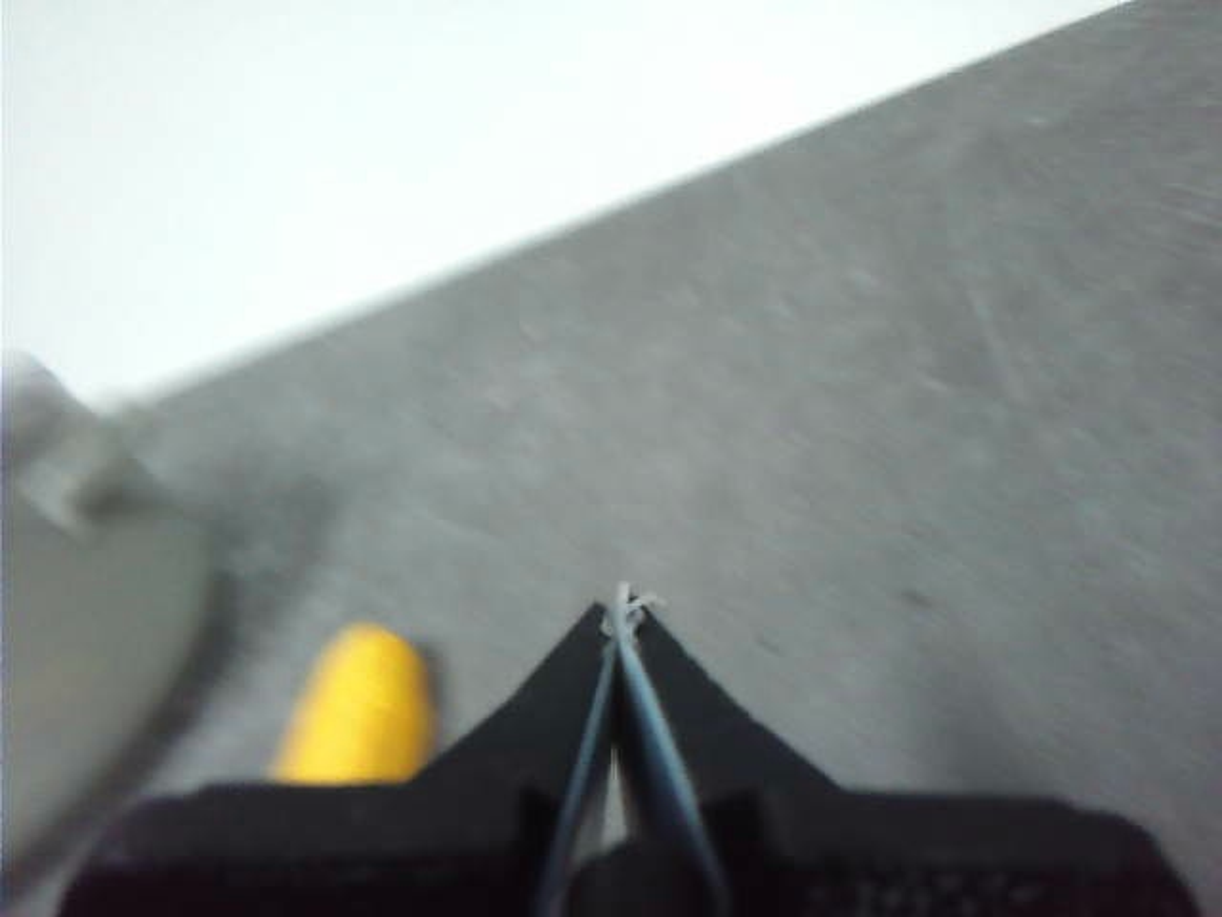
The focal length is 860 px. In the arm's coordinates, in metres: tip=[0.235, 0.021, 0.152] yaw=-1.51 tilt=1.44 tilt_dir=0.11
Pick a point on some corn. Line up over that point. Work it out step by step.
Corn: at (359, 707)
Where the gripper would land: below the picture
Gap right in the picture: about -0.142 m
Gap up in the picture: about 0.135 m
Picture right, in the arm's axes = (cos(yaw), sin(yaw)) = (cos(-1.51), sin(-1.51)) = (0.061, -0.998)
Picture up, in the arm's axes = (-sin(yaw), cos(yaw)) = (0.998, 0.061)
Move = gap right * picture right + gap up * picture up = -0.142 * (0.061, -0.998) + 0.135 * (0.998, 0.061) = (0.126, 0.150) m
Goal = tip + move = (0.235, 0.021) + (0.126, 0.150) = (0.361, 0.171) m
Distance to move = sqrt(0.126^2 + 0.150^2) = 0.196 m
Lined up already (within 0.02 m)? 0.196 >= 0.02, so no
